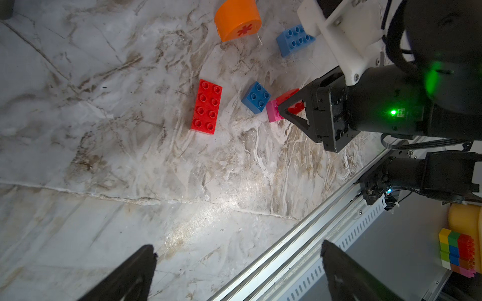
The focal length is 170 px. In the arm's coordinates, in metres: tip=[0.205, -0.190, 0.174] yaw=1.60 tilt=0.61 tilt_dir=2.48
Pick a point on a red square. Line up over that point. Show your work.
Red square: at (204, 119)
Going straight down, the gripper lands at: (192, 192)
Gap right in the picture ≈ 0.013 m
Gap up in the picture ≈ 0.095 m
Picture right, in the arm's axes = (cos(yaw), sin(yaw)) = (cos(1.60), sin(1.60)) = (-0.029, 1.000)
Picture up, in the arm's axes = (-sin(yaw), cos(yaw)) = (-1.000, -0.029)
Move = gap right · picture right + gap up · picture up = 0.013 · (-0.029, 1.000) + 0.095 · (-1.000, -0.029) = (-0.095, 0.010) m
Goal = tip + move = (0.205, -0.190) + (-0.095, 0.010) = (0.110, -0.180) m
Length of the move = √((-0.095)² + 0.010²) = 0.096 m
Lined up to begin with (within 0.02 m)? 0.096 ≥ 0.02, so no
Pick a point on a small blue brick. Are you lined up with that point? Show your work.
Small blue brick: at (293, 39)
Going straight down, the gripper lands at: (192, 192)
Gap right in the picture ≈ 0.161 m
Gap up in the picture ≈ 0.228 m
Picture right, in the arm's axes = (cos(yaw), sin(yaw)) = (cos(1.60), sin(1.60)) = (-0.029, 1.000)
Picture up, in the arm's axes = (-sin(yaw), cos(yaw)) = (-1.000, -0.029)
Move = gap right · picture right + gap up · picture up = 0.161 · (-0.029, 1.000) + 0.228 · (-1.000, -0.029) = (-0.233, 0.154) m
Goal = tip + move = (0.205, -0.190) + (-0.233, 0.154) = (-0.028, -0.036) m
Length of the move = √((-0.233)² + 0.154²) = 0.279 m
Lined up (within 0.02 m)? 0.279 ≥ 0.02, so no
